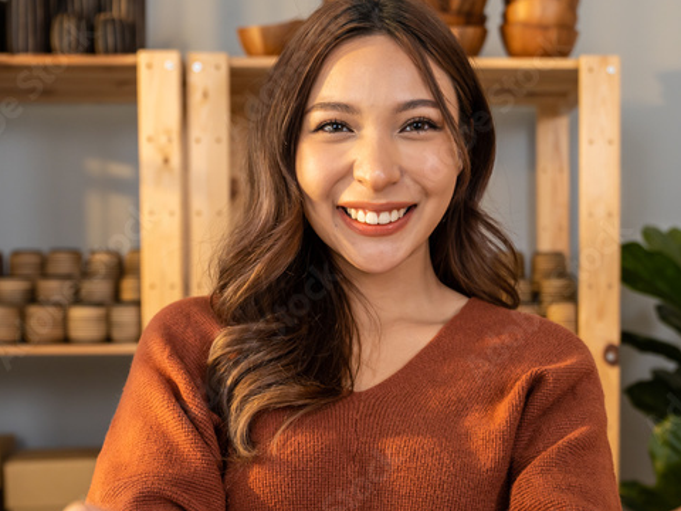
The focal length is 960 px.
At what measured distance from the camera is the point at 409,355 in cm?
101

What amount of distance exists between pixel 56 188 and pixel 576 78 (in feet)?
4.22

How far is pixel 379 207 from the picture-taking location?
1.00 m

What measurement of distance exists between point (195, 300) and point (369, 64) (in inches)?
12.5

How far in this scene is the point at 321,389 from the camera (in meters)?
0.95

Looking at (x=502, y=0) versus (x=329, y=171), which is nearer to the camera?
(x=329, y=171)

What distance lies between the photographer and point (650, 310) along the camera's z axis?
246cm

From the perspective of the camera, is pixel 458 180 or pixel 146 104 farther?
pixel 146 104

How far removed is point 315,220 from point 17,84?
144 cm

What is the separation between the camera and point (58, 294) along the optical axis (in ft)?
6.78

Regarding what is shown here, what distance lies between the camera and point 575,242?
2457 mm

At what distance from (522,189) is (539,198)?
0.06 m

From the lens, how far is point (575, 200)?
2501 millimetres

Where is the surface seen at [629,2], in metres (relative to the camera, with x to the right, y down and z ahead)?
(0.74, -0.64, 2.48)

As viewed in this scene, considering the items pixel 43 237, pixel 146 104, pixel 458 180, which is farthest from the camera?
pixel 43 237

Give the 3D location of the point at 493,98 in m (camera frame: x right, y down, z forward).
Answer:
(0.36, -0.36, 2.26)

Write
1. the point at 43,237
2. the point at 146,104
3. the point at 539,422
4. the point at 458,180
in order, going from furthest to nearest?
the point at 43,237 → the point at 146,104 → the point at 458,180 → the point at 539,422

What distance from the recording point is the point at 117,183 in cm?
246

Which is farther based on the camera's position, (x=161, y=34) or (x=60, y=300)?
(x=161, y=34)

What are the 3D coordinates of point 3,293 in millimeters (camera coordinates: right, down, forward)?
(-717, 83, 2087)

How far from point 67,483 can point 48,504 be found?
6cm

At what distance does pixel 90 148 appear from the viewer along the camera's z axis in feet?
8.07

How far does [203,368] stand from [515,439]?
33 cm
